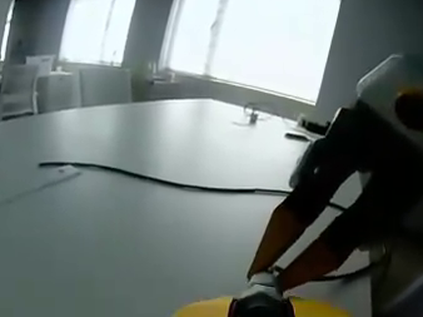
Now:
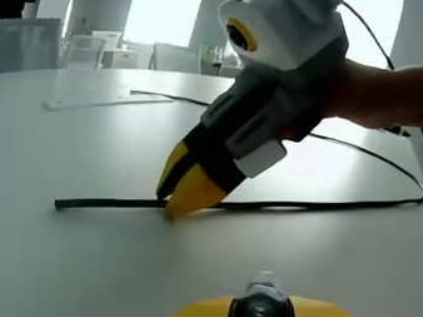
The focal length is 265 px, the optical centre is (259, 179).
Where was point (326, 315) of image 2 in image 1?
on the gripper
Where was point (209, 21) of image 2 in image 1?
[141, 36]
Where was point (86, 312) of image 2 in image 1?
out of view
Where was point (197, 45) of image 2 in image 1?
[129, 63]
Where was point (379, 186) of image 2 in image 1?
hidden
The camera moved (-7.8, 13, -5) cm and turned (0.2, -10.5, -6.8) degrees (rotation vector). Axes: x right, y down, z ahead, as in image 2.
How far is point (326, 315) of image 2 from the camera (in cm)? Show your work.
In image 1: it moves with the camera, so can't triangulate
Estimated depth ≈ 9.1 cm
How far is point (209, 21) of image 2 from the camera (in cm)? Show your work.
In image 1: (141, 36)
Lens distortion: too large to triangulate
Estimated depth ≈ 312.9 cm
